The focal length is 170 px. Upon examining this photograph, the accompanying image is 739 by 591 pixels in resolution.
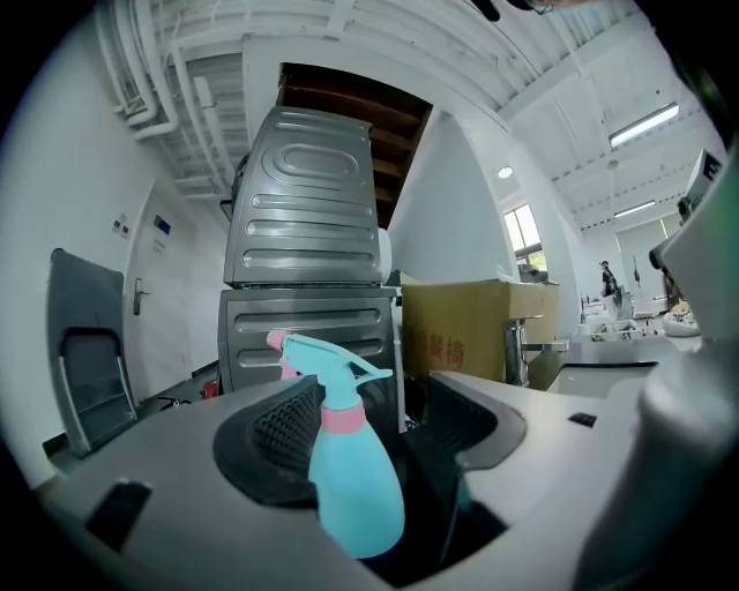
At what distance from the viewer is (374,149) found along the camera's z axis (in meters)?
1.31

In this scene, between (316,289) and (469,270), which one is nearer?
(316,289)

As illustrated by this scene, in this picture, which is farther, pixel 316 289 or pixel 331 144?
pixel 331 144

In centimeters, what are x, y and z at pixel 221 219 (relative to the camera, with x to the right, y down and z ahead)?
(-254.2, -123.0, 227.1)

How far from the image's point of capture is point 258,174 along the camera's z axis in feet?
1.44

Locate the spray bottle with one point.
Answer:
(352, 486)

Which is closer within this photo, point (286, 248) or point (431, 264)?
point (286, 248)

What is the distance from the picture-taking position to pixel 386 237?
0.65 metres

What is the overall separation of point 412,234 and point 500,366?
60.83 inches

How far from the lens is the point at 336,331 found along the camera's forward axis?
1.571 feet

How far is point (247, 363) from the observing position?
378 mm

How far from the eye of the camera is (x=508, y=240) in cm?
87.3

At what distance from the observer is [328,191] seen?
52.8cm

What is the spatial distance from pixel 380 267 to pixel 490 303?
0.35 m

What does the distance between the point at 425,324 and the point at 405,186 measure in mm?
1726

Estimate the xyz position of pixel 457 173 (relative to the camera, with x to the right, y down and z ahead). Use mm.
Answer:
(662, -919, 1111)

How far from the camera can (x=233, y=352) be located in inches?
14.48

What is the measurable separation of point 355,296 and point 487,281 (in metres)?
0.39
